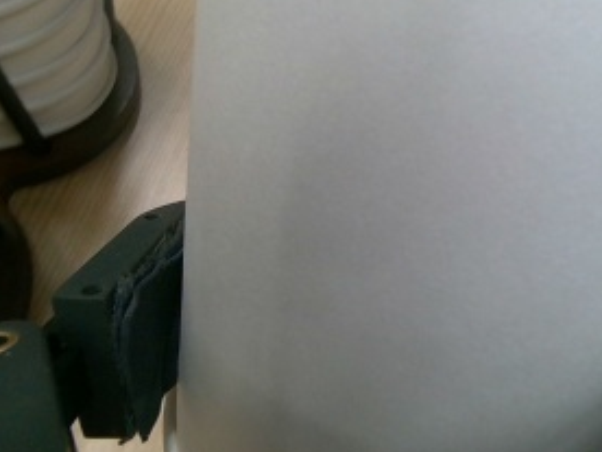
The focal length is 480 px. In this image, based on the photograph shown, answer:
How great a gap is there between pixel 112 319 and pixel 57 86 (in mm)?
139

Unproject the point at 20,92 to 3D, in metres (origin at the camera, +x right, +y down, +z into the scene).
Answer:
(-0.094, -0.045, 0.166)

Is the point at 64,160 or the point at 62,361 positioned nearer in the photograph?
the point at 62,361

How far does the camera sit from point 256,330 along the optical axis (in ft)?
0.205

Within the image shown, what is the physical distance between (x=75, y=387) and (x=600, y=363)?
0.069 metres

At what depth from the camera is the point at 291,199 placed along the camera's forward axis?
58 mm

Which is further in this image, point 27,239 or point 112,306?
point 27,239

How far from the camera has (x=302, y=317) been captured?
59 mm

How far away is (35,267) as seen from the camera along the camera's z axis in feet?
0.592

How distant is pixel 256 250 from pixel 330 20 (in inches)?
1.13

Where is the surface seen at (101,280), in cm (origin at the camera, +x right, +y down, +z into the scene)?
(-2.8, 0.8, 6.9)

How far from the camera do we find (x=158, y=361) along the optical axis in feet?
0.246

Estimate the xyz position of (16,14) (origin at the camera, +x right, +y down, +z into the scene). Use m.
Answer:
(-0.084, -0.063, 0.145)

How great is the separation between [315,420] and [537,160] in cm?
4.1

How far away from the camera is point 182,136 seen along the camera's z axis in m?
0.216

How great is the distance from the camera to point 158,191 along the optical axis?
0.203 m

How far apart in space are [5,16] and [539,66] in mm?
152

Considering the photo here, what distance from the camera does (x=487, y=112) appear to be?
1.96 inches

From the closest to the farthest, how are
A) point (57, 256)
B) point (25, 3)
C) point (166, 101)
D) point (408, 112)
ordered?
point (408, 112) → point (25, 3) → point (57, 256) → point (166, 101)

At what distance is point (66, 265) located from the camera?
18.3cm

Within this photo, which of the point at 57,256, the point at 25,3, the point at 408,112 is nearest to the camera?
the point at 408,112

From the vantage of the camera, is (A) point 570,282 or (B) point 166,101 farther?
(B) point 166,101

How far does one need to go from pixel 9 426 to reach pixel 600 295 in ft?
0.221
